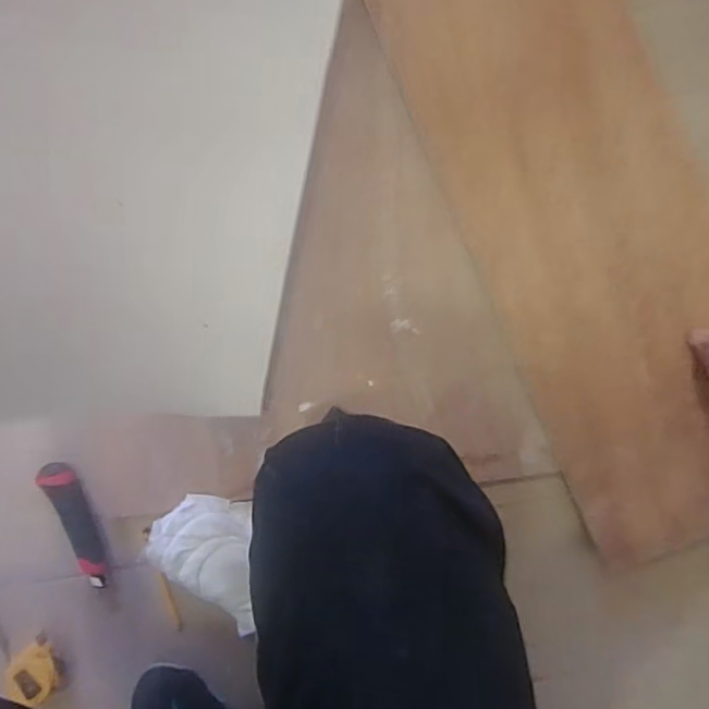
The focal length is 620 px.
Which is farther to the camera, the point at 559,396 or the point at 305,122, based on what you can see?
the point at 559,396

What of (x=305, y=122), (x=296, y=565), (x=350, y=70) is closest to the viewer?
(x=296, y=565)

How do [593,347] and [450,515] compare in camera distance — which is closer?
[450,515]

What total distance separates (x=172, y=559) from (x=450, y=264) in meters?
0.439

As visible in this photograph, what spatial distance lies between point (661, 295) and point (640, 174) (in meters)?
0.126

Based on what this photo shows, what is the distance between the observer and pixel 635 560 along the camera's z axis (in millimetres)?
692

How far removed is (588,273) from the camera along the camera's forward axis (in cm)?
68.1

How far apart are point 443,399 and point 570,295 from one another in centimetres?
16.7

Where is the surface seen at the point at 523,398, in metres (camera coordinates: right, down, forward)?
(0.175, 0.047, 0.694)

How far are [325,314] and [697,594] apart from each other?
493 millimetres

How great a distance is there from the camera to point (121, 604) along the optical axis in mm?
688

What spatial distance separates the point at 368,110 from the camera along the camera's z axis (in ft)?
2.215

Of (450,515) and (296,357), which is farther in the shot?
(296,357)

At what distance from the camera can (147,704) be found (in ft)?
2.142

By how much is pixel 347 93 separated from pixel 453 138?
4.83 inches

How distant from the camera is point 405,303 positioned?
27.27 inches

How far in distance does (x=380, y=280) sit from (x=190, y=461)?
28.8cm

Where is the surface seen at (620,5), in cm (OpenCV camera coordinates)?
(27.3, -36.7, 70.3)

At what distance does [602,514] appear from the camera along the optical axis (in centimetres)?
69.3

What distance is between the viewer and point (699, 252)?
68.9 cm

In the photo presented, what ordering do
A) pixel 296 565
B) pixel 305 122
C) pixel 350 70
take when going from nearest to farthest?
pixel 296 565
pixel 305 122
pixel 350 70

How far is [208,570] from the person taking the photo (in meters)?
0.657

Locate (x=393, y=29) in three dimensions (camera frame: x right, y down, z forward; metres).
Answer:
(0.036, -0.346, 0.675)
